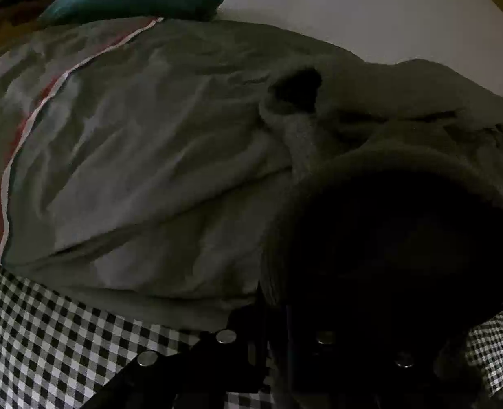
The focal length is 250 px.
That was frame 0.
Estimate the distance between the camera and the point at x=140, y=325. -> 16.1cm
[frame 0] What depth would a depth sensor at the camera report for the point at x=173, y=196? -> 15.8cm
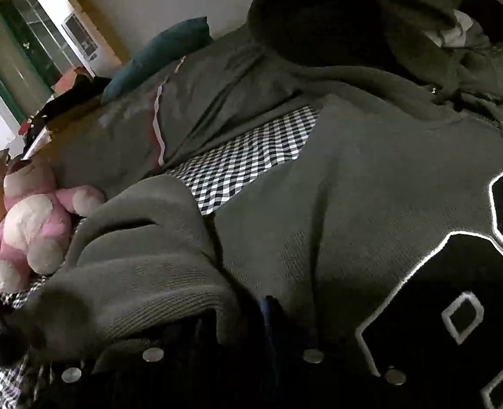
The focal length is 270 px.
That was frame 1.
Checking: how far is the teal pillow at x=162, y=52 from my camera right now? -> 69.1cm
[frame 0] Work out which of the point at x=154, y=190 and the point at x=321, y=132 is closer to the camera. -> the point at x=154, y=190
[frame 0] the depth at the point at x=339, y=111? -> 17.8cm
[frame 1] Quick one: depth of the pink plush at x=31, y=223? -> 37.8cm
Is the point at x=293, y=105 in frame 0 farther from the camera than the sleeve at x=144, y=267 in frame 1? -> yes
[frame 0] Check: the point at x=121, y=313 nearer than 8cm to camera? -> no
